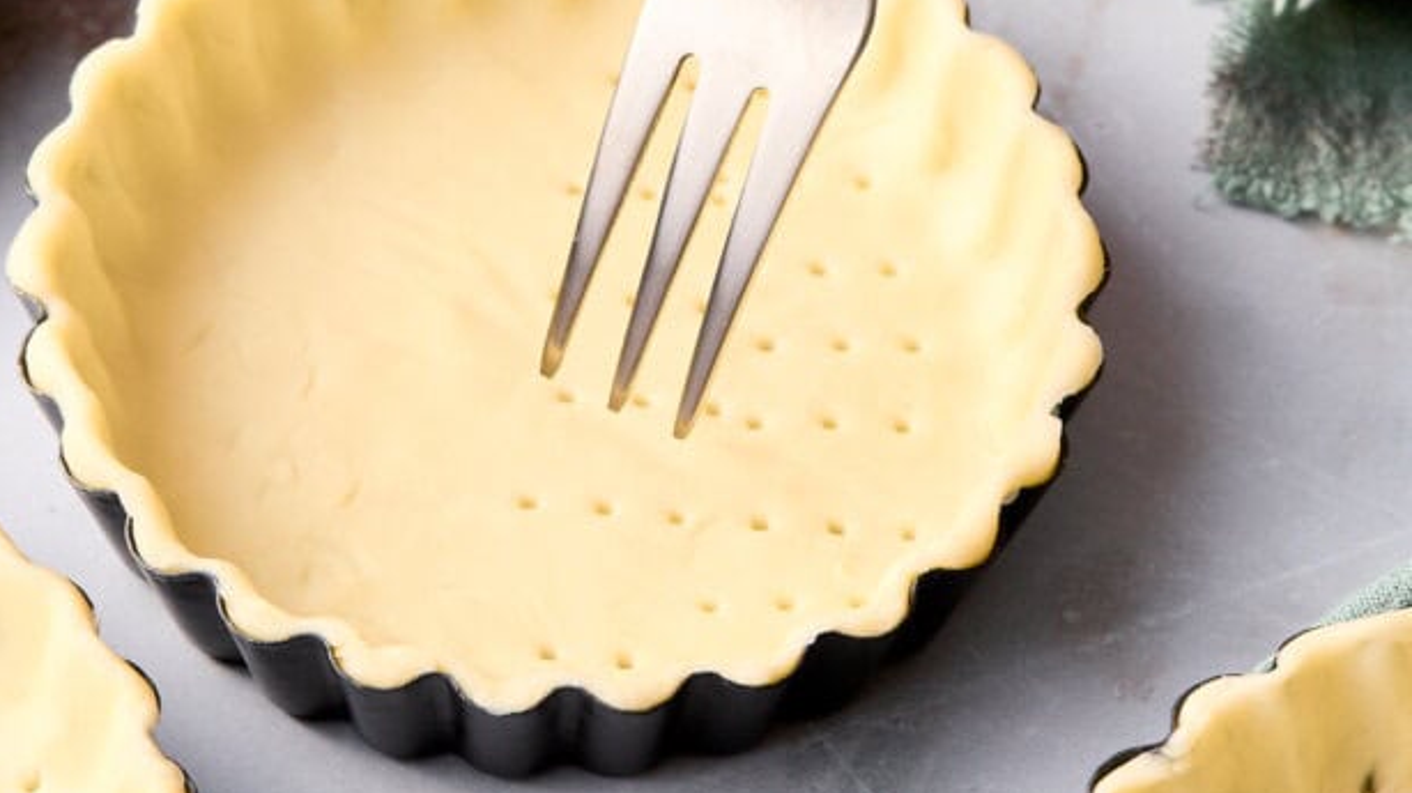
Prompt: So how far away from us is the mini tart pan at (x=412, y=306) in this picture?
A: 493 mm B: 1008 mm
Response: A: 493 mm

